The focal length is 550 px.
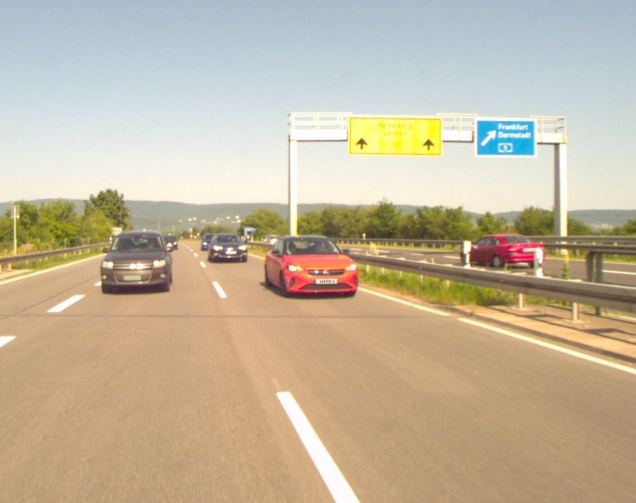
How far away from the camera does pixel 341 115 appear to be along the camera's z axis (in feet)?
101

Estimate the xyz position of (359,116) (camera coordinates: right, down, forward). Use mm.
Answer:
(1999, -7340, 30952)

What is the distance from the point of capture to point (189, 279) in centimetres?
1874

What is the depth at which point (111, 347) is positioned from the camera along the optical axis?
769cm

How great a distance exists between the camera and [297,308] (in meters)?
11.8

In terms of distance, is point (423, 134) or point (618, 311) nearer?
point (618, 311)

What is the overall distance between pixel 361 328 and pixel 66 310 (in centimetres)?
642

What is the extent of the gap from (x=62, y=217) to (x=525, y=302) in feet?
133

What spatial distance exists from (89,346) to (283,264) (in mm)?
7234

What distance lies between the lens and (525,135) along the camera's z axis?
3332 cm

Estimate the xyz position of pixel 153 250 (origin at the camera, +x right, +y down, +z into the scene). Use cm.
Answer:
(-456, -1, 1453)

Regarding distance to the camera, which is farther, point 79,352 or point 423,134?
point 423,134

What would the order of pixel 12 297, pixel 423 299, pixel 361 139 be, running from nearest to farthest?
pixel 423 299 → pixel 12 297 → pixel 361 139

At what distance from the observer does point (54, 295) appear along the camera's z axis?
560 inches

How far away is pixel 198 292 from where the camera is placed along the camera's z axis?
14.9 m

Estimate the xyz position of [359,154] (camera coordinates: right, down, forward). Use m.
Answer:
(1.98, -5.23, 30.77)

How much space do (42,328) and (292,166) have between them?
22.3m

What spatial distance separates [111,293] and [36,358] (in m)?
7.13

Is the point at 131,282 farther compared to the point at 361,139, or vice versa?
the point at 361,139

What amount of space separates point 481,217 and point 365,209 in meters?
23.0

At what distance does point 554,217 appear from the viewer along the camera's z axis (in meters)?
39.9

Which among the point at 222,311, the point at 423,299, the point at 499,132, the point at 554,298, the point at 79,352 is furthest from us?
the point at 499,132

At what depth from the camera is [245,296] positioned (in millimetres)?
13713
